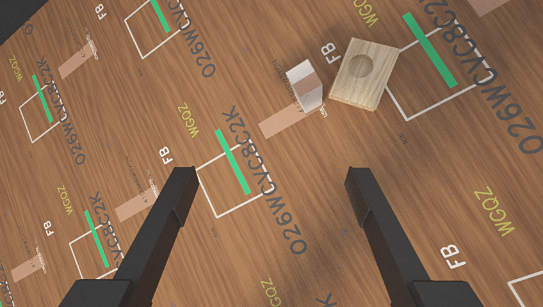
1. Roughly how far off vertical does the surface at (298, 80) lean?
90°
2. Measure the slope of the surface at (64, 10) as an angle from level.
0°
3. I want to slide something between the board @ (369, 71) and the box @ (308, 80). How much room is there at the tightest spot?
1 centimetre
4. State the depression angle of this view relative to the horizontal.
77°
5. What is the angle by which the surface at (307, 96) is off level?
89°
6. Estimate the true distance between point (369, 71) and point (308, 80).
10 centimetres
